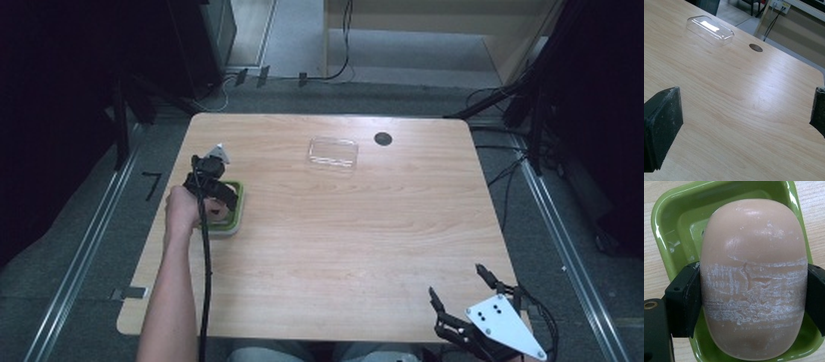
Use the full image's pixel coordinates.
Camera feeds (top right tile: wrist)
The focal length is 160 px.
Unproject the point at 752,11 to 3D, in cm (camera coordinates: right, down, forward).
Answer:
(34.3, -152.1, 314.2)

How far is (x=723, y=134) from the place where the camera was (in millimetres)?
259

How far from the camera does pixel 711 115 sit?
278mm

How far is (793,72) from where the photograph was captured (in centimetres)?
49.4

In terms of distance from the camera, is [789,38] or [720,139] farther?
[789,38]

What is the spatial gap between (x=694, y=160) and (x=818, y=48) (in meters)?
1.601

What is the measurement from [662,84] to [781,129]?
0.765ft

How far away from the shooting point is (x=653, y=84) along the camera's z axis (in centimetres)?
28.4

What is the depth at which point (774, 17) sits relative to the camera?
1498 millimetres

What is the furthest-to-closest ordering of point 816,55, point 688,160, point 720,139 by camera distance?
point 816,55
point 720,139
point 688,160

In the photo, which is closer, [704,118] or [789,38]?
[704,118]

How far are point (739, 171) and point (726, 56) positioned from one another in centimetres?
29.6

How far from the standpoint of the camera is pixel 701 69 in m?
0.362

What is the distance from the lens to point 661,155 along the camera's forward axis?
71mm

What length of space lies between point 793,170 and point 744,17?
2.937 m

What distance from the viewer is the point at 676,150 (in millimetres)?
217

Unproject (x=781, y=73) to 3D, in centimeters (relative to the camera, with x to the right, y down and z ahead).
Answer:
(13.6, -4.9, 46.9)
